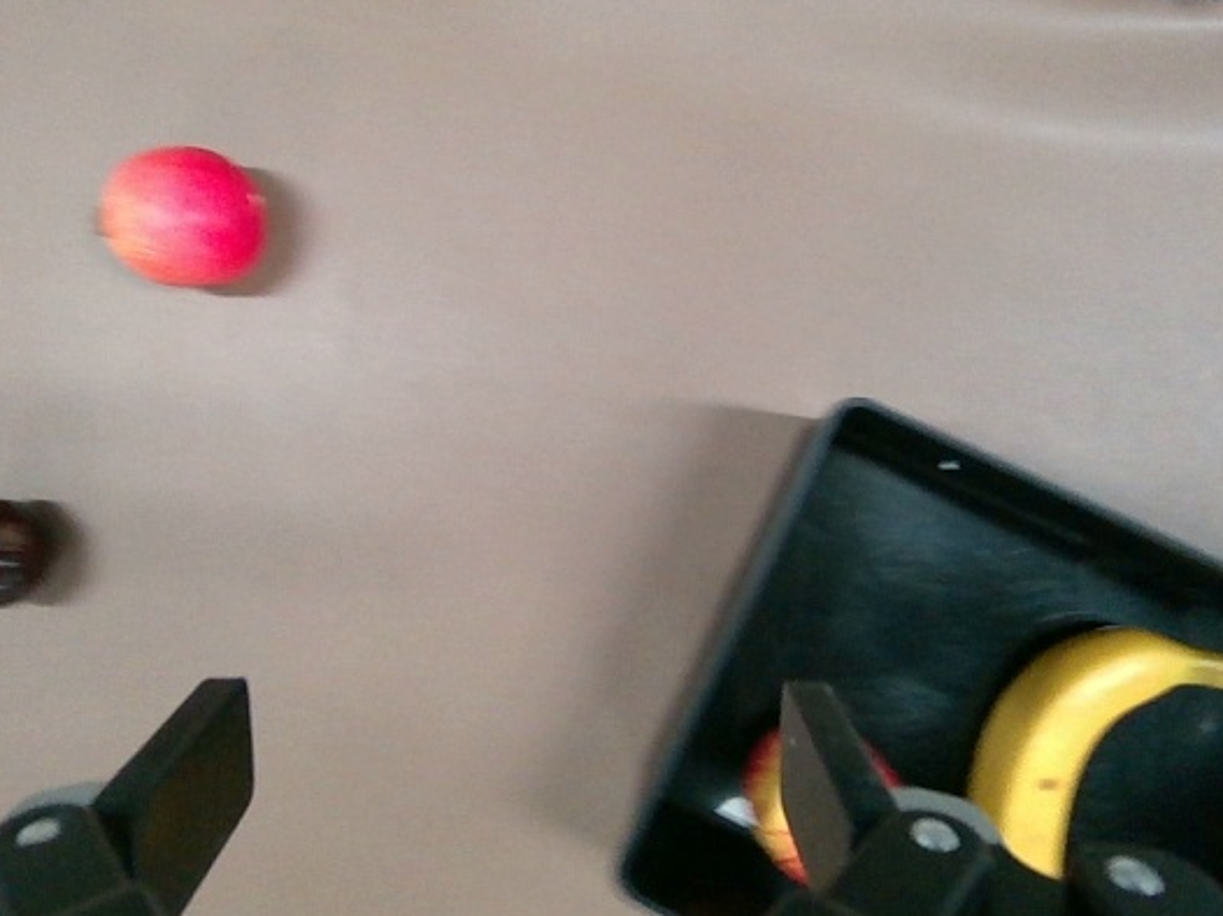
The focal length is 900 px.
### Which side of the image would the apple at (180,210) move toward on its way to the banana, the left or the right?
Right

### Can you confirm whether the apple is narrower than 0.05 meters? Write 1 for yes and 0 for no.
0

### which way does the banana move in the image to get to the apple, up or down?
Up

